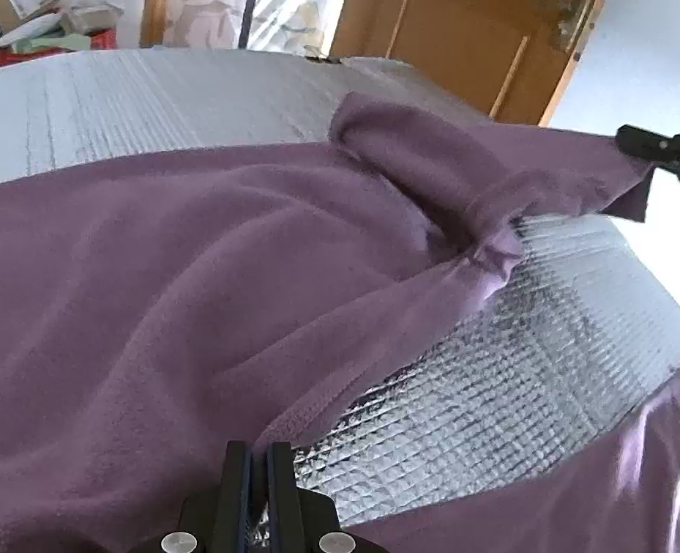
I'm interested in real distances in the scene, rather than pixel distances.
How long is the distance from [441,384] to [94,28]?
1.080 meters

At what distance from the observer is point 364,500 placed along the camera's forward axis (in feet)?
0.435

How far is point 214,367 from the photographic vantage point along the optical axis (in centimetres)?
12.7

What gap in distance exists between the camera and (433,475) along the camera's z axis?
147mm

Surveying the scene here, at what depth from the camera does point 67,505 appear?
0.079 m

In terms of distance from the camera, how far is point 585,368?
0.221 meters

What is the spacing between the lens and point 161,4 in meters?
1.058

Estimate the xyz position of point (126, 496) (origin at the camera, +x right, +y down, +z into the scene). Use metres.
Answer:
(-0.048, 0.050, 0.087)

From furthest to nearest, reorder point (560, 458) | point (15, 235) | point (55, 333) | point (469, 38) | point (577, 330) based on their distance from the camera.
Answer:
point (469, 38) > point (577, 330) > point (560, 458) > point (15, 235) > point (55, 333)

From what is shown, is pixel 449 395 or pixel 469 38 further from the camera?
pixel 469 38

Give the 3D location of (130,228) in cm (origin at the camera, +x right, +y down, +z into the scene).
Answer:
(-7.9, -2.0, 16.0)

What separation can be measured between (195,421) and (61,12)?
1097 mm

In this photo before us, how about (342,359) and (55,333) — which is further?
(342,359)

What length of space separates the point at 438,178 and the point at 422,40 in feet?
4.326

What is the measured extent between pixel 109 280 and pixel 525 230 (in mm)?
274

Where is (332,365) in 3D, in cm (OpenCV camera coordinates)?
(-0.2, 2.9, 14.4)

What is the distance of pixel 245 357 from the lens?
135 millimetres

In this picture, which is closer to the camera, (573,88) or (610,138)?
(610,138)

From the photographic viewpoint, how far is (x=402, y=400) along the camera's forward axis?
16.7 cm

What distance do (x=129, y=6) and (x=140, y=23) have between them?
0.067 metres

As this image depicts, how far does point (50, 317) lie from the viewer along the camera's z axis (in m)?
0.121

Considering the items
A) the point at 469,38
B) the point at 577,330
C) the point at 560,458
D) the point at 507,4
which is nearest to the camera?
the point at 560,458

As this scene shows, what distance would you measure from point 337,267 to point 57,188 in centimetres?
12.8
